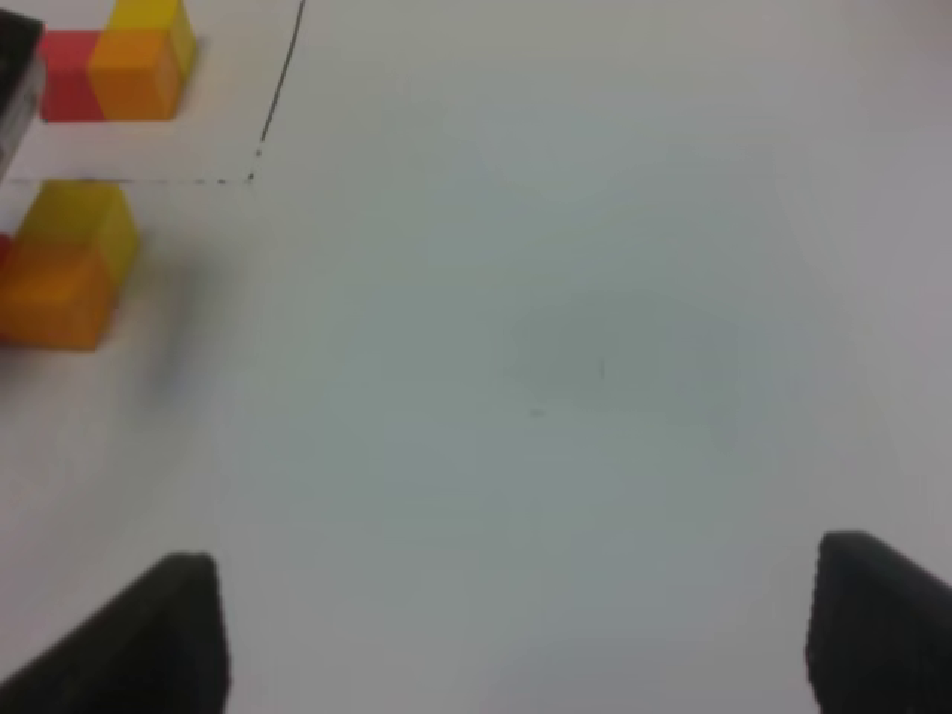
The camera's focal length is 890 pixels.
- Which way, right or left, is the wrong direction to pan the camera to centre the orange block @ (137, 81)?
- Right
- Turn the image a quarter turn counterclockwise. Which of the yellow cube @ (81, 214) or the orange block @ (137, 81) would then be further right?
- The yellow cube
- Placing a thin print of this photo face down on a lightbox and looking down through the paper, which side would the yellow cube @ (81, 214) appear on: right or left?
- Right
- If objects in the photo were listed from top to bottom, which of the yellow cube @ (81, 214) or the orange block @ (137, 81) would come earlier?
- The orange block
